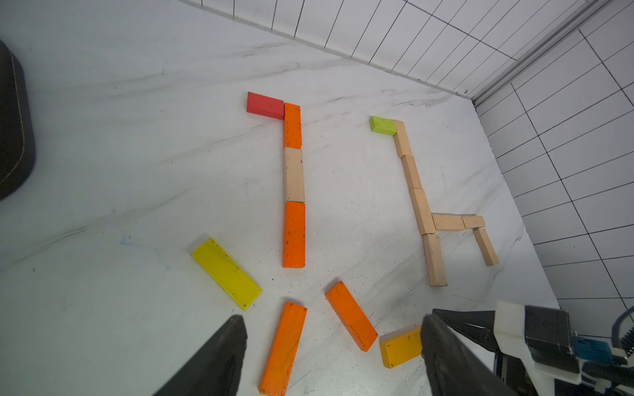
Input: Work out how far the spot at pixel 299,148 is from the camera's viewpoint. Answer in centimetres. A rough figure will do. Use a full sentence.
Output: The spot at pixel 299,148 lies at roughly 37 centimeters from the camera.
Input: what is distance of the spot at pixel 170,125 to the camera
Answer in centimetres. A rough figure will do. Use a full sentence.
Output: The distance from the camera to the spot at pixel 170,125 is 31 centimeters.
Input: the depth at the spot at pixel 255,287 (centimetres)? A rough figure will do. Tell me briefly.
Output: The depth of the spot at pixel 255,287 is 27 centimeters.
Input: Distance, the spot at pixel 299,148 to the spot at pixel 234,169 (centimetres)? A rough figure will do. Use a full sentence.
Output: The segment joining the spot at pixel 299,148 and the spot at pixel 234,169 has a length of 11 centimeters.
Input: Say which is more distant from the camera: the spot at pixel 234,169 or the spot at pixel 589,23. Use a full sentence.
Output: Of the spot at pixel 234,169 and the spot at pixel 589,23, the more remote from the camera is the spot at pixel 589,23.
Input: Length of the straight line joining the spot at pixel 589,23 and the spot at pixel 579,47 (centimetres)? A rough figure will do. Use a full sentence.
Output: The distance separating the spot at pixel 589,23 and the spot at pixel 579,47 is roughly 5 centimeters.
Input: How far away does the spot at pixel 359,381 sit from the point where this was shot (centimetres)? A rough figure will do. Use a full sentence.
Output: Along the camera's viewing axis, the spot at pixel 359,381 is 30 centimeters out.
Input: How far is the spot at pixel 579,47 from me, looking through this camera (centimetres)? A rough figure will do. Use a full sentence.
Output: The distance between the camera and the spot at pixel 579,47 comes out to 58 centimeters.
